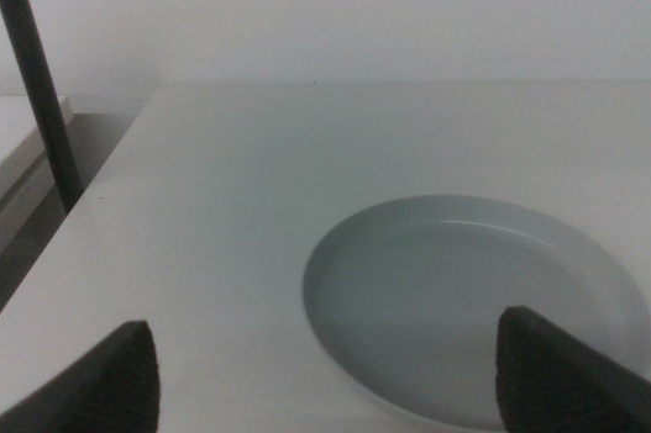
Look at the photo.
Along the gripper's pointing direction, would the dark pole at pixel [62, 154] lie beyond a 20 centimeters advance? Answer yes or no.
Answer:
Yes
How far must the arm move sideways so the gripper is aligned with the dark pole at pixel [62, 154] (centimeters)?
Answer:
19.8 centimeters left
